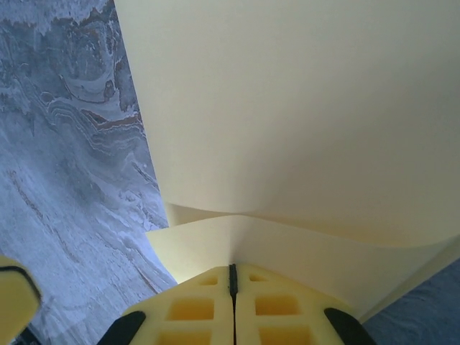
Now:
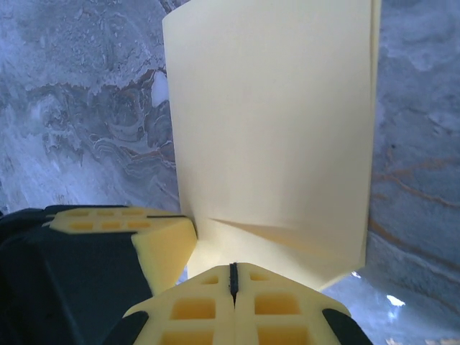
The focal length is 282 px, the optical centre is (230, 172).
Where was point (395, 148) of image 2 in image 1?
out of view
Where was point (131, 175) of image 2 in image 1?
[98, 150]
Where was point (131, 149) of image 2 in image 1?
[97, 113]
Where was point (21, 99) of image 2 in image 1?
out of view
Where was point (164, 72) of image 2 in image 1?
out of view
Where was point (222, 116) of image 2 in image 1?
[242, 61]
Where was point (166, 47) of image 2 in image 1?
out of view
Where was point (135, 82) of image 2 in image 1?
[99, 11]
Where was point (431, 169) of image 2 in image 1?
out of view
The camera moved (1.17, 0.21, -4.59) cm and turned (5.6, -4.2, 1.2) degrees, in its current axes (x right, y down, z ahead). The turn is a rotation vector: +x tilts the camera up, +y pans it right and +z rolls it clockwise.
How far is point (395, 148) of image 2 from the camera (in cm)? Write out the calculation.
Match in image 1: out of view, so can't triangulate
Estimated depth ≈ 8.0 cm
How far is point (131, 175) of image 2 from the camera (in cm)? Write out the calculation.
Match in image 1: (98, 150)
Lens distortion: small
Without the rotation = (98, 150) rotated by (-5.6, 4.2, -1.2) degrees = (123, 180)
Disparity in x = 123 − 131 = -8 px, too small to triangulate
Estimated depth ≈ 18.4 cm
